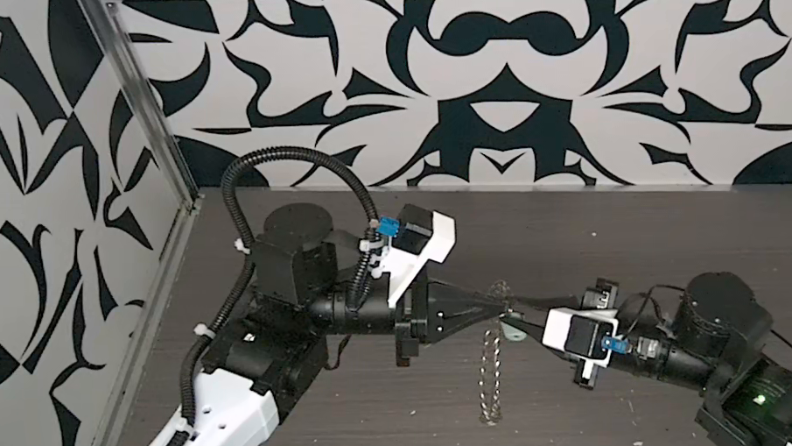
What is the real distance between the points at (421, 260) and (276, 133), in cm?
72.6
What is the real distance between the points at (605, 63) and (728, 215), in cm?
40.1
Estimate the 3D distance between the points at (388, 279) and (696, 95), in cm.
76.4
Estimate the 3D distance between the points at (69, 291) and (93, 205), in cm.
13.6
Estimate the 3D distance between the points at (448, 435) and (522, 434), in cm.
10.3
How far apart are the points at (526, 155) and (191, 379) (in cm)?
82.2
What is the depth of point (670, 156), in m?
1.23
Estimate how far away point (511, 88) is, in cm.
110.9
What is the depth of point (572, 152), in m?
1.22
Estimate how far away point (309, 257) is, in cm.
54.4
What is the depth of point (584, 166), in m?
1.24
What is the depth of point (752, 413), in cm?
54.3
